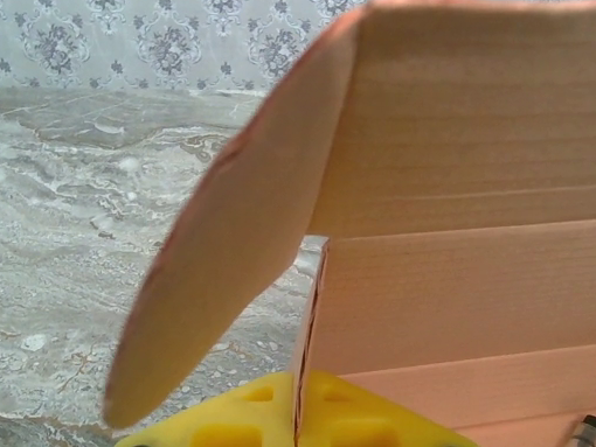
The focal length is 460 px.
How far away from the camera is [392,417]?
0.071 meters

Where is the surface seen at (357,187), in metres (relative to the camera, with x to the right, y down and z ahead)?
(0.009, -0.005, 0.068)

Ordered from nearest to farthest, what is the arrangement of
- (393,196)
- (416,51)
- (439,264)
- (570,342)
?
1. (416,51)
2. (393,196)
3. (439,264)
4. (570,342)

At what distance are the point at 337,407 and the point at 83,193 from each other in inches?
11.30

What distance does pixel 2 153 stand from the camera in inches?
13.84

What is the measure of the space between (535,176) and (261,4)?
454 millimetres

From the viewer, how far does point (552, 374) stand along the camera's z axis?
16.2 centimetres

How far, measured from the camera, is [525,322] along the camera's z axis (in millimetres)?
128

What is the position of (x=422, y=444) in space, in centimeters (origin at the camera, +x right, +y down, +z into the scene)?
(1.7, 3.1, 6.3)

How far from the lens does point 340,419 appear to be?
0.231 feet

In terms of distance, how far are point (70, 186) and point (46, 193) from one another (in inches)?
0.65

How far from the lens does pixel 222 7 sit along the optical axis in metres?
0.464

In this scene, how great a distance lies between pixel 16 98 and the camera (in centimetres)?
44.1

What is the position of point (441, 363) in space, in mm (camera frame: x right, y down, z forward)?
(44, 44, 142)

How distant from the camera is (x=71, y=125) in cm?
39.8

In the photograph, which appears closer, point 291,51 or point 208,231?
point 208,231

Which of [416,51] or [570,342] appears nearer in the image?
[416,51]

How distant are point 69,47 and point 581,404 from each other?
52.1 centimetres

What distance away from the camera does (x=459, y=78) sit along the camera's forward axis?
5.4 centimetres

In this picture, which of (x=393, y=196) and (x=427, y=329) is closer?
(x=393, y=196)

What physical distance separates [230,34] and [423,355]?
0.431m

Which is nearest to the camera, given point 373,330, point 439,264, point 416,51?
point 416,51

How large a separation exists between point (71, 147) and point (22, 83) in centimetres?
19.1
